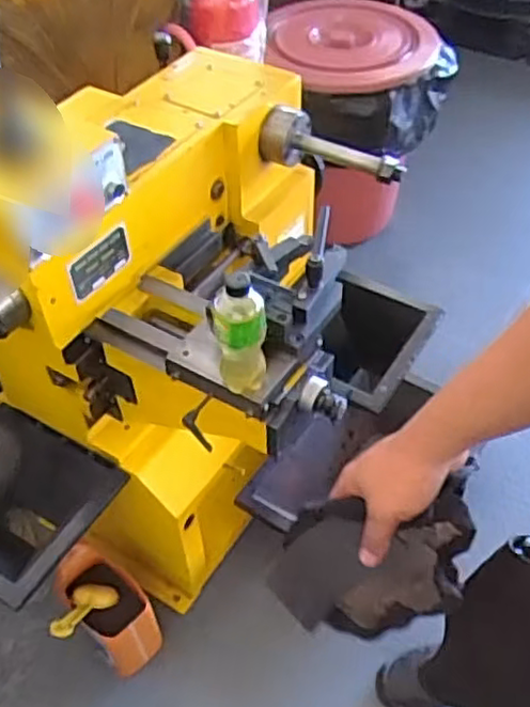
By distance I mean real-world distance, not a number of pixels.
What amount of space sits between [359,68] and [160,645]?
1.420 metres

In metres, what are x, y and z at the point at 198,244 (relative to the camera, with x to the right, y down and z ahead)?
(-0.112, -0.182, 1.221)

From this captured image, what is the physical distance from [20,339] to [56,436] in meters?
0.252

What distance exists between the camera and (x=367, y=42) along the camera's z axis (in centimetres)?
191.7

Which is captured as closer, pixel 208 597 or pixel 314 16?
pixel 208 597

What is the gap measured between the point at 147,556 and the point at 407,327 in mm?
698

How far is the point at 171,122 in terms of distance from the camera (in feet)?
3.858

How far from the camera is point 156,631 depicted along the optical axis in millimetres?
1317

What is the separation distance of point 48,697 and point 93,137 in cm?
96.1

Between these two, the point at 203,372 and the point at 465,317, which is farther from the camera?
the point at 465,317

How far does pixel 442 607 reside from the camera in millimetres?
637

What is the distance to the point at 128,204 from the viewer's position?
1090 millimetres

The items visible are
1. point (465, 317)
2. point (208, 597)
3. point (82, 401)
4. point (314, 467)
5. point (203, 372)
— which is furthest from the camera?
point (465, 317)

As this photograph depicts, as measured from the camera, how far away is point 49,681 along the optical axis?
1277 mm

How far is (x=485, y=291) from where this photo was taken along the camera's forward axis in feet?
6.500

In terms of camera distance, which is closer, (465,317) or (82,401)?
(82,401)

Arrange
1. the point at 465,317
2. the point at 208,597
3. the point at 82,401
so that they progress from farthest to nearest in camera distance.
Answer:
the point at 465,317, the point at 208,597, the point at 82,401

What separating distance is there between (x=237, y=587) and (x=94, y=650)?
0.949ft

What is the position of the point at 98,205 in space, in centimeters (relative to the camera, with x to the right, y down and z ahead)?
(-24.4, -21.6, 107.5)

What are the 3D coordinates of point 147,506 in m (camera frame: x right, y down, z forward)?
(-0.222, 0.292, 1.349)

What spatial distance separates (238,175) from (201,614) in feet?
2.679

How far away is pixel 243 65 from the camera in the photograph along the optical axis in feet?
4.097

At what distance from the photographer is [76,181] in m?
1.051
